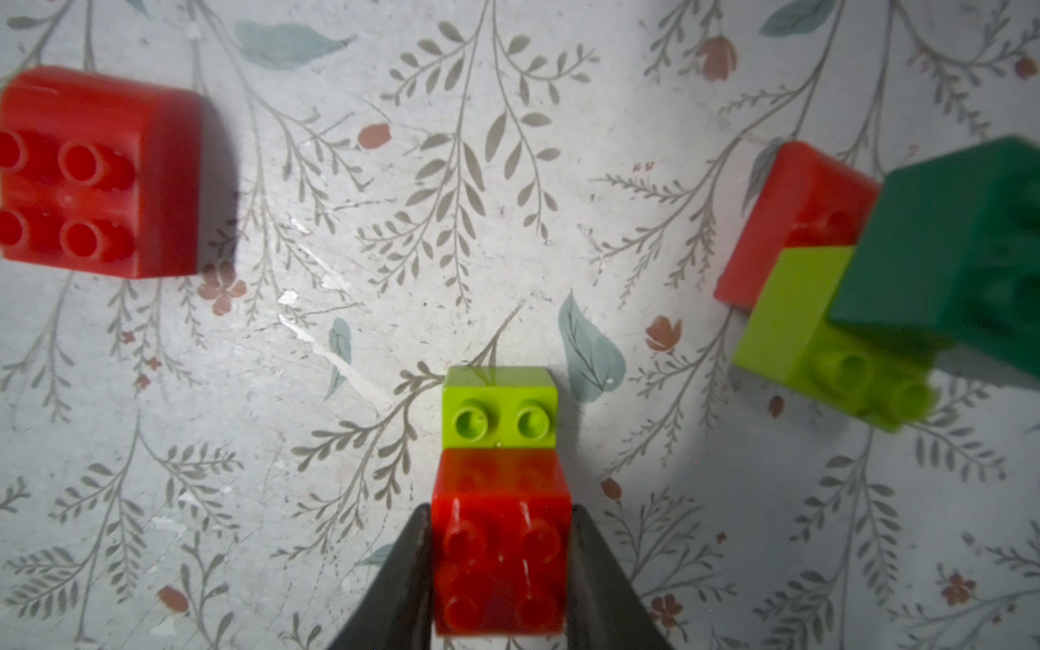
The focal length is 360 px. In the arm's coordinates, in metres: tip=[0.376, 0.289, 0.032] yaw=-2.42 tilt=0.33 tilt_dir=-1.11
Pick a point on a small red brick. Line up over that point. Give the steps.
Small red brick: pixel (500, 562)
Spot straight below the gripper: (506, 527)
Gap right in the picture ≈ -0.002 m
Gap up in the picture ≈ -0.001 m
Picture right, in the arm's axes = (cos(yaw), sin(yaw)) = (cos(-2.42), sin(-2.42)) = (-0.751, -0.661)
Picture up, in the arm's axes = (-sin(yaw), cos(yaw)) = (0.661, -0.751)
Move = gap right × picture right + gap up × picture up = -0.002 × (-0.751, -0.661) + (-0.001) × (0.661, -0.751) = (0.001, 0.002) m
Target = tip + move = (0.376, 0.289) + (0.001, 0.002) = (0.377, 0.291) m
Length of the move = √(0.001² + 0.002²) = 0.002 m
Already lined up (within 0.02 m)? 0.002 < 0.02, so yes
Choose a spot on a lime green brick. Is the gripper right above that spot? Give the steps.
Lime green brick: pixel (500, 408)
Spot straight below the gripper: (506, 527)
Gap right in the picture ≈ -0.001 m
Gap up in the picture ≈ 0.028 m
Picture right, in the arm's axes = (cos(yaw), sin(yaw)) = (cos(-2.42), sin(-2.42)) = (-0.751, -0.661)
Picture up, in the arm's axes = (-sin(yaw), cos(yaw)) = (0.661, -0.751)
Move = gap right × picture right + gap up × picture up = -0.001 × (-0.751, -0.661) + 0.028 × (0.661, -0.751) = (0.019, -0.020) m
Target = tip + move = (0.376, 0.289) + (0.019, -0.020) = (0.395, 0.269) m
Length of the move = √(0.019² + (-0.020)²) = 0.028 m
Lined up (within 0.02 m)? 0.028 ≥ 0.02, so no
